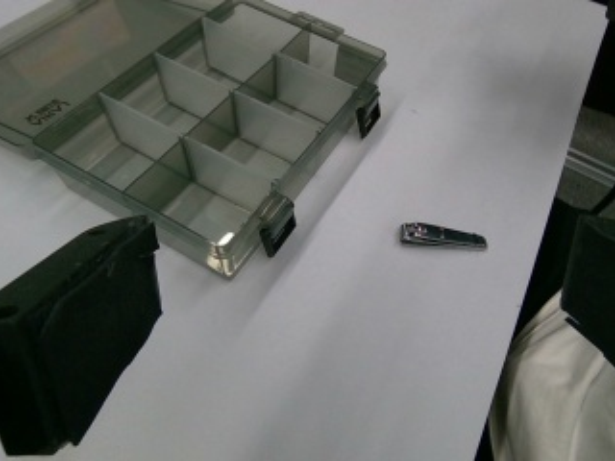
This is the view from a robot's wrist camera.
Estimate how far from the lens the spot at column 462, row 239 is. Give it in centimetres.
Approx. 25.8 cm

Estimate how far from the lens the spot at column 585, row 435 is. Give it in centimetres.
Approx. 24.2 cm

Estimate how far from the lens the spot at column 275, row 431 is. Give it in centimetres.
Approx. 20.0 cm

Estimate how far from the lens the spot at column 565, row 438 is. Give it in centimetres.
Approx. 24.3 cm

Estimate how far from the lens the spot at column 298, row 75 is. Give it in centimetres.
Approx. 29.3 cm

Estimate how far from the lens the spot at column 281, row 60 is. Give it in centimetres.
Approx. 29.1 cm

